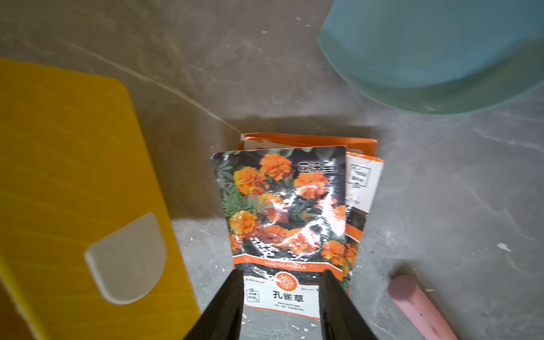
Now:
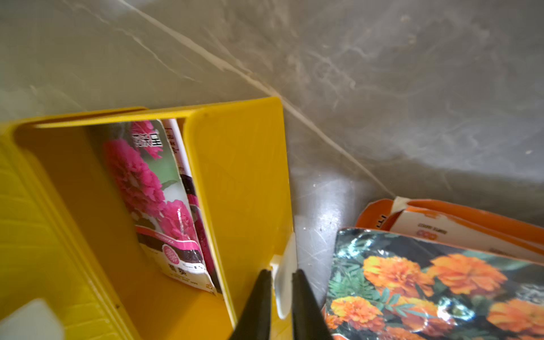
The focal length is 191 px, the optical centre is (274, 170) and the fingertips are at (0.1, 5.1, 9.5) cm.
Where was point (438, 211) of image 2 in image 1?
[261, 137]
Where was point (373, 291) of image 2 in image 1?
[246, 200]
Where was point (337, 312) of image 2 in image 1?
[236, 231]
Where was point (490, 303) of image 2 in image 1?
[292, 181]
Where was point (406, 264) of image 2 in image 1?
[250, 170]
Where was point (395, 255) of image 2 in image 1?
[244, 166]
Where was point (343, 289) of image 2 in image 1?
[232, 206]
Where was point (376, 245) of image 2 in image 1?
[234, 162]
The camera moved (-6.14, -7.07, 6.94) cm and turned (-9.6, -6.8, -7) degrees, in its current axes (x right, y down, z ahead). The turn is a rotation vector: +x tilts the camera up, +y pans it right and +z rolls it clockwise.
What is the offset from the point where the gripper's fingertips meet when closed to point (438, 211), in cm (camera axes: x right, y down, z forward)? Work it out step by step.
Same point in image 1: (261, 137)
Lens distortion: small
Without the rotation = (261, 137) rotated by (9.6, 6.8, 7) degrees = (290, 103)
Parallax in x = 290 - 438 = -148 px
Pixels from centre = 290 - 274 = 16 px
Depth = (focal length * move right - pixels from centre * move ahead) / parallax = (191 * (-6.14) - 16 * 6.94) / (-148) = (-1172.74 - 111.04) / (-148) = -1283.78 / (-148) = 8.7 cm
Right of the camera: about 7.4 cm
Down from the camera: about 1.7 cm
Offset = (right, down, depth) - fingertips = (7.4, 1.7, 8.7) - (0.1, 5.1, 9.5) = (7.3, -3.4, -0.8) cm
Would the fingertips close on that exact spot? no
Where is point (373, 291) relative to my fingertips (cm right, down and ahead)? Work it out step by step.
Same point in image 1: (246, 200)
Lens distortion: small
Without the rotation = (246, 200) rotated by (9.6, 6.8, 7) degrees = (268, 165)
Parallax in y = 165 - 291 = -126 px
Pixels from centre = 165 - 170 = -5 px
Depth = (focal length * move down - pixels from centre * move ahead) / parallax = (191 * (-7.07) - (-5) * 6.94) / (-126) = (-1350.37 - (-34.7)) / (-126) = -1315.67 / (-126) = 10.4 cm
Right of the camera: about 5.3 cm
Down from the camera: about 6.1 cm
Offset = (right, down, depth) - fingertips = (5.3, 6.1, 10.4) - (0.1, 5.1, 9.5) = (5.2, 1.0, 0.9) cm
Would the fingertips close on that exact spot? no
